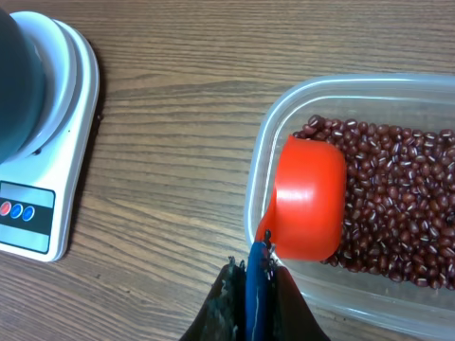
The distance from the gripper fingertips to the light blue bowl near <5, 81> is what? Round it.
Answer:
About 23 cm.
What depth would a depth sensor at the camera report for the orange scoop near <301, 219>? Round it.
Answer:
About 14 cm.
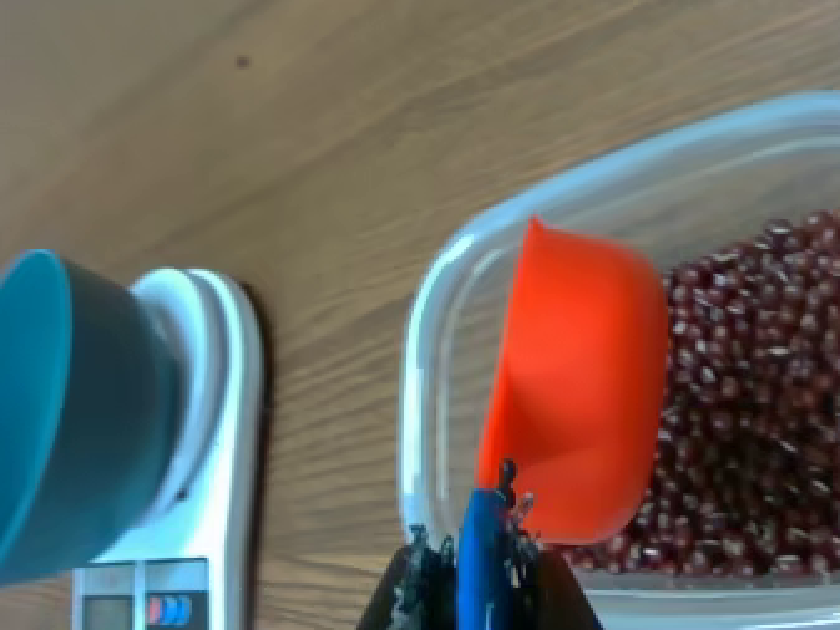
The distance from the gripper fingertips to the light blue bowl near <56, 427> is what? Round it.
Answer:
About 31 cm.
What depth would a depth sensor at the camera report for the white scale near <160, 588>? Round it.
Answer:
About 40 cm.
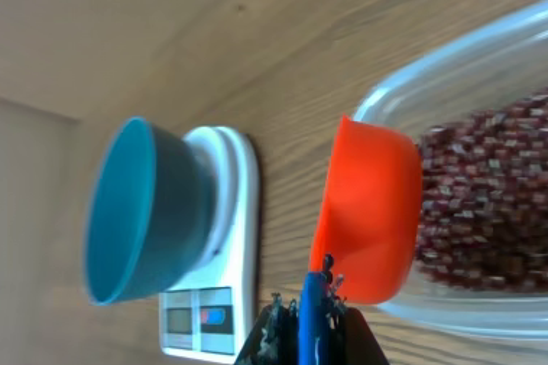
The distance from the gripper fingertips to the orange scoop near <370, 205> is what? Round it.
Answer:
About 5 cm.
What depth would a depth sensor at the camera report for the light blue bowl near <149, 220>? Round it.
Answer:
About 35 cm.
